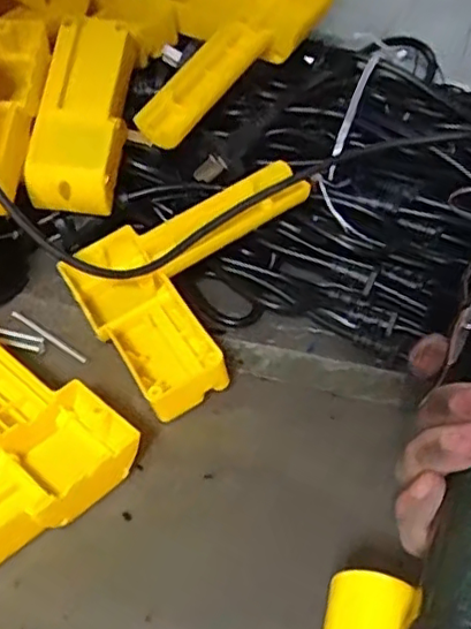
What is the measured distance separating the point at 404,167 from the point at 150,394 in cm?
21.3

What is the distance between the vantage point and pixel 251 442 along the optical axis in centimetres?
33.7

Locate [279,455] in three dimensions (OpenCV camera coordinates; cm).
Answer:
(2.1, 6.9, 33.2)

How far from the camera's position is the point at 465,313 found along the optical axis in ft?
0.832

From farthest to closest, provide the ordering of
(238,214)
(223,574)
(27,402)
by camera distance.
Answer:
(238,214) > (27,402) > (223,574)

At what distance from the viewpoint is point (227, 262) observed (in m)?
0.408

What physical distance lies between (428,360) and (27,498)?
0.183m

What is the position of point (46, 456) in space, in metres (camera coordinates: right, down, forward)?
(-0.090, 0.068, 0.320)

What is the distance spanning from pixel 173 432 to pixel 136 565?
7.2 centimetres

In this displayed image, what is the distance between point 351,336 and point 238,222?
89mm

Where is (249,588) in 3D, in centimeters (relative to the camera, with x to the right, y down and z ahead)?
(0.6, 11.4, 28.1)

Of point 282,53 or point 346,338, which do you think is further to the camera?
point 282,53

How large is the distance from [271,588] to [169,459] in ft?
0.259

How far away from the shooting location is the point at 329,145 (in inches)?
16.78

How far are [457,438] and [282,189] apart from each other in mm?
205

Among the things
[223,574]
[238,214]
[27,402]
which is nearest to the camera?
[223,574]

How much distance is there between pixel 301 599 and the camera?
277mm

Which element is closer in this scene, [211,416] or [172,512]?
[172,512]

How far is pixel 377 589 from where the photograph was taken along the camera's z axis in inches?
9.04

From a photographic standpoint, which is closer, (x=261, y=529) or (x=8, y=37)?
(x=261, y=529)

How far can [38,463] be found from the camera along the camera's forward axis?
31.9cm

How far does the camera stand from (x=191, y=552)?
0.292 meters

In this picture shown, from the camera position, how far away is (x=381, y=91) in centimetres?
43.9
